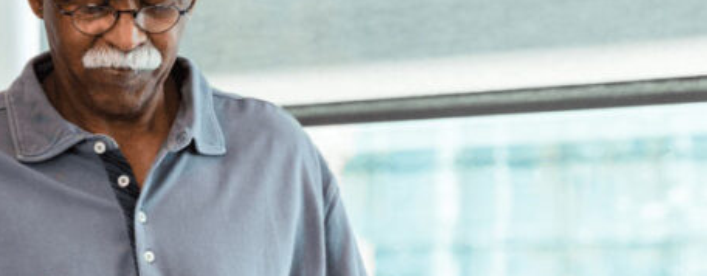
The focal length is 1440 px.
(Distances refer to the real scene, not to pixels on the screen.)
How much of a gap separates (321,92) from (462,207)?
41 centimetres

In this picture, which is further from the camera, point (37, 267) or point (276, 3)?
point (276, 3)

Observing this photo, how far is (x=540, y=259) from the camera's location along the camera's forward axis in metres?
3.20

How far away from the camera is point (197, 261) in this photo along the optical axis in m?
1.77

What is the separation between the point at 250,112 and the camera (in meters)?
1.95

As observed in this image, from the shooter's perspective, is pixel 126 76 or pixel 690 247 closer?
pixel 126 76

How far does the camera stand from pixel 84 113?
181 centimetres

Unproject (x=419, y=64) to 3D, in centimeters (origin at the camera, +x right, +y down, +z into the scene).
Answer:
(14, -16, 321)

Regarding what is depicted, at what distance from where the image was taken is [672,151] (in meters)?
3.14

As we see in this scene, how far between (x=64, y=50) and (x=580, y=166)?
1.67 metres

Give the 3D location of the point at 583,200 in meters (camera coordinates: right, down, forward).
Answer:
(0.49, 0.14, 3.17)

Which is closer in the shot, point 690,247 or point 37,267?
point 37,267

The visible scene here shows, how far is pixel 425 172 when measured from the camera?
3297 mm

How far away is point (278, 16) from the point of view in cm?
336

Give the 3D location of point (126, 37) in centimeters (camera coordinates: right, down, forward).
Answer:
(-27, -12, 172)

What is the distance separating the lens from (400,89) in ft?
10.6

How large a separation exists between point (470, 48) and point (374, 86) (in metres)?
0.23

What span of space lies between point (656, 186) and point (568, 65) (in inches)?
12.7

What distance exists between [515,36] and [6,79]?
123 cm

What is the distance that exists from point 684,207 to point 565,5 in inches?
19.4

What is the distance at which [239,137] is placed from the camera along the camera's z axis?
1906 millimetres
